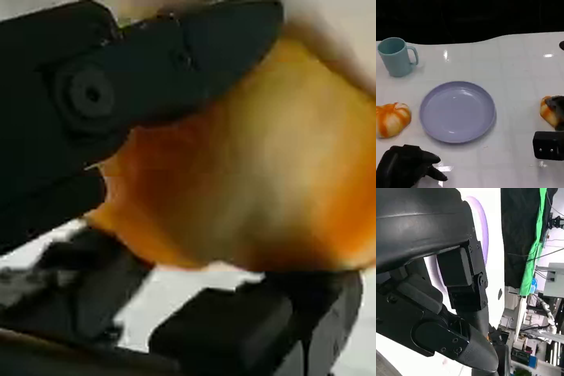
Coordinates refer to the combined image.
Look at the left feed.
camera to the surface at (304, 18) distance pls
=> Roughly 140 mm from the viewpoint.
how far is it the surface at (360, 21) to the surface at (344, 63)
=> roughly 13 mm
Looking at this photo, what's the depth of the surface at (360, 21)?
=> Looks like 134 mm.
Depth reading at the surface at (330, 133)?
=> Maybe 133 mm.
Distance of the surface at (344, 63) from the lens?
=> The depth is 145 mm.
